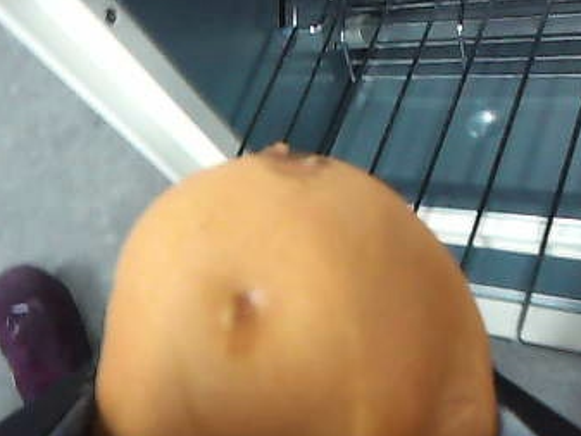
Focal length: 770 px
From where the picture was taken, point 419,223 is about 10.8 centimetres away.
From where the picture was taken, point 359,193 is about 10.3 centimetres away.
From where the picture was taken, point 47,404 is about 11.0 centimetres away.
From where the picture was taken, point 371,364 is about 9.0 centimetres away.
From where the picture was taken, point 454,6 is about 35.6 centimetres away.
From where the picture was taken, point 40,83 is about 60.2 centimetres away.
